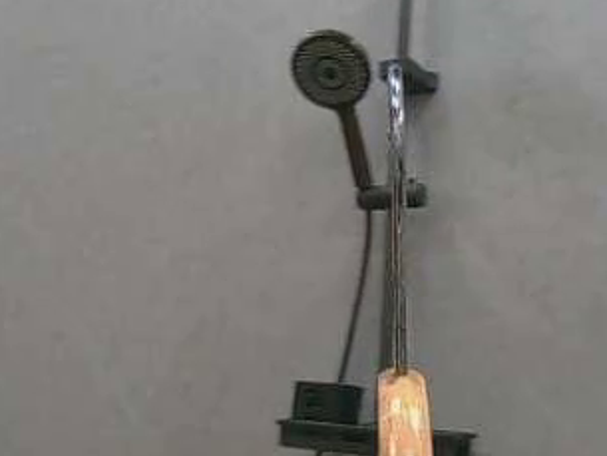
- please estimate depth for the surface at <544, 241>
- That's 41.9 in.
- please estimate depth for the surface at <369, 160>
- That's 45.0 in.
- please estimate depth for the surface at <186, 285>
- That's 53.4 in.
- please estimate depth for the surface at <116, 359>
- That's 55.1 in.
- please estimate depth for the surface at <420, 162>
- That's 46.5 in.
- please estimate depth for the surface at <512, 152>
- That's 43.9 in.
